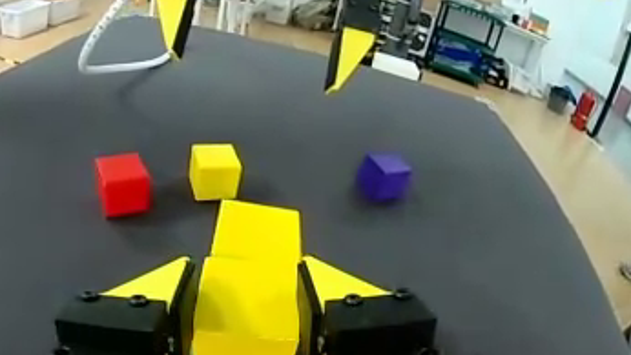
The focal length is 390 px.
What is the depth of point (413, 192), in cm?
32.8
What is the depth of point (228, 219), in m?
0.137
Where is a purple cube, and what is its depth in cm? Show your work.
Position in the image: (383, 177)
Edge pixels: (384, 153), (384, 201)
Size in pixels = 201 − 153 = 48 px
True size ≈ 4.0 cm
Depth = focal length × true size ÷ size in pixels = 390 × 4.0 ÷ 48 = 32.5 cm
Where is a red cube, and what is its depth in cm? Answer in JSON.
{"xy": [124, 181], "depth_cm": 23.3}
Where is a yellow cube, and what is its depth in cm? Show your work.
Position in the image: (214, 172)
Edge pixels: (216, 144), (216, 199)
Size in pixels = 199 − 144 = 55 px
True size ≈ 4.0 cm
Depth = focal length × true size ÷ size in pixels = 390 × 4.0 ÷ 55 = 28.4 cm
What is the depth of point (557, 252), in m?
0.269
